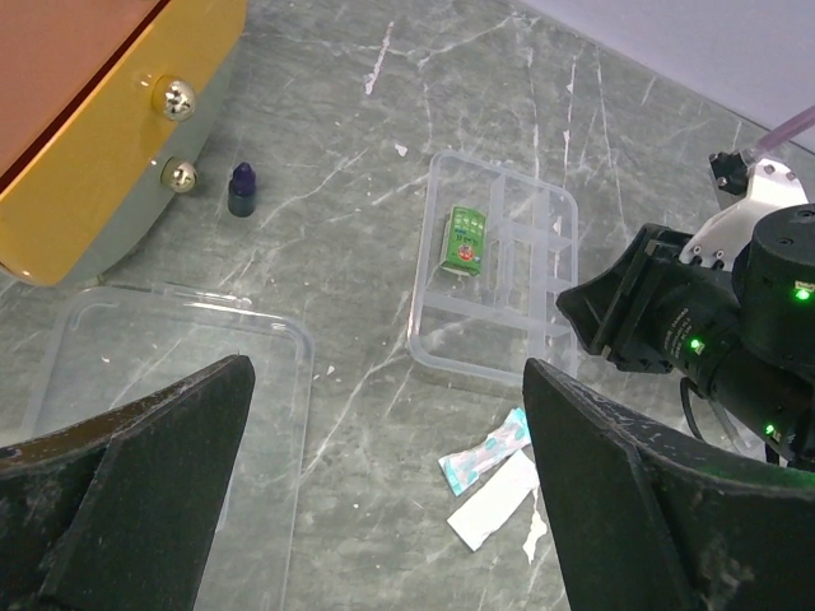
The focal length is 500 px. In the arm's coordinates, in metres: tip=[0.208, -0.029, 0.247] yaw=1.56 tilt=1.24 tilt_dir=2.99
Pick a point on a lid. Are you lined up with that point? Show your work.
Lid: at (268, 420)
Where the gripper would land, going straight down: (292, 438)
Offset right in the picture: about -0.018 m
Offset up in the picture: about 0.011 m
Picture right, in the arm's axes = (cos(yaw), sin(yaw)) = (cos(1.56), sin(1.56)) = (0.011, 1.000)
Picture up, in the arm's axes = (-sin(yaw), cos(yaw)) = (-1.000, 0.011)
Move = offset right * picture right + offset up * picture up = -0.018 * (0.011, 1.000) + 0.011 * (-1.000, 0.011) = (-0.011, -0.018) m
New position = tip + move = (0.208, -0.029) + (-0.011, -0.018) = (0.197, -0.047) m
Distance to move = sqrt((-0.011)^2 + (-0.018)^2) = 0.021 m
Lined up (within 0.02 m)? 0.021 >= 0.02, so no
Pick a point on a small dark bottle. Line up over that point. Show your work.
Small dark bottle: at (241, 191)
Where the gripper would land, going straight down: (292, 438)
Offset right in the picture: about -0.057 m
Offset up in the picture: about 0.170 m
Picture right, in the arm's axes = (cos(yaw), sin(yaw)) = (cos(1.56), sin(1.56)) = (0.011, 1.000)
Picture up, in the arm's axes = (-sin(yaw), cos(yaw)) = (-1.000, 0.011)
Move = offset right * picture right + offset up * picture up = -0.057 * (0.011, 1.000) + 0.170 * (-1.000, 0.011) = (-0.171, -0.055) m
New position = tip + move = (0.208, -0.029) + (-0.171, -0.055) = (0.037, -0.084) m
Distance to move = sqrt((-0.171)^2 + (-0.055)^2) = 0.180 m
Already lined up (within 0.02 m)? 0.180 >= 0.02, so no
